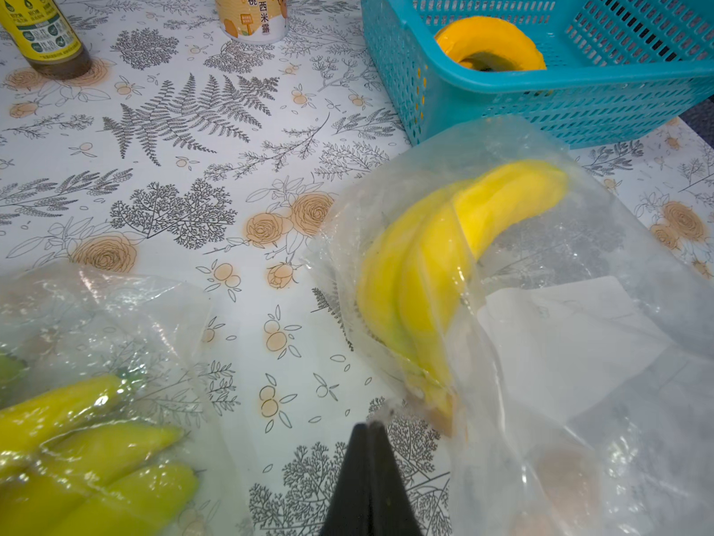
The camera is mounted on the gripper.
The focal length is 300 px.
(1) For a person standing where the camera is and facing the same way, which hand, left or right, is nearer to the bottle at x=51, y=47?
Solution: left
(2) Would the yellow banana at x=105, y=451 lead if the bottle at x=51, y=47 and the yellow banana got reeled in toward the camera together?
Solution: yes
(3) Suppose the picture is shown in a mirror. Does the yellow banana then appear on the left?
Solution: no
(4) If this picture were projected onto a translucent screen, which side would the bottle at x=51, y=47 be on for someone watching from behind it: left or right?
Solution: right
(5) To back away from the yellow banana, should the gripper move toward the left or right side of the image?
Solution: right
